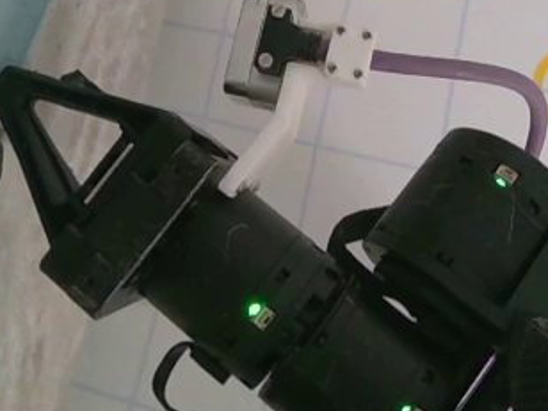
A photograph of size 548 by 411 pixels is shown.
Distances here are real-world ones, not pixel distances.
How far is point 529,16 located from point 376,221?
0.296m

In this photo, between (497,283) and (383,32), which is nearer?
(497,283)

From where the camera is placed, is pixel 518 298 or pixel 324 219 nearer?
pixel 518 298

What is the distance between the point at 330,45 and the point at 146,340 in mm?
336

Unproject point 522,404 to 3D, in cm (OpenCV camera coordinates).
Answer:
(3.4, 2.7, 10.0)

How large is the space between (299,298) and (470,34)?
0.330 metres

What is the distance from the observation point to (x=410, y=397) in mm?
238

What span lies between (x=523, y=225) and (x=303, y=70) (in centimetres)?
9.3

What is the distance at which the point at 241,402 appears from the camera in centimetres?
50.8

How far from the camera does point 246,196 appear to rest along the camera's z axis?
9.72 inches

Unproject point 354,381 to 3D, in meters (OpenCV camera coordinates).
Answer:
(0.026, 0.057, 0.238)

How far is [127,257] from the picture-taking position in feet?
0.725

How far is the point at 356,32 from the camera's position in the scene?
24.3 centimetres

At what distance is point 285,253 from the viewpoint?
0.239m

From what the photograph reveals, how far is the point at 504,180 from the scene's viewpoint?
0.813ft

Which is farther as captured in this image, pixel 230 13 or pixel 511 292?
pixel 230 13

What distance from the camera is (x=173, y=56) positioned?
0.524 metres

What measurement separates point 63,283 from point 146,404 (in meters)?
0.319

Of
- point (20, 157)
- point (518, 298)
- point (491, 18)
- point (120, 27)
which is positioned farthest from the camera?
point (491, 18)

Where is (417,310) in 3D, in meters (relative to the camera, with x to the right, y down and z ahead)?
(0.050, 0.036, 0.252)

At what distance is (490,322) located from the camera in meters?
0.237

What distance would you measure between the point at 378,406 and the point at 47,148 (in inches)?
6.11

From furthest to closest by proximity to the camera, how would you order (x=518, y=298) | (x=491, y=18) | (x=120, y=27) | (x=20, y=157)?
(x=491, y=18) > (x=120, y=27) > (x=20, y=157) > (x=518, y=298)
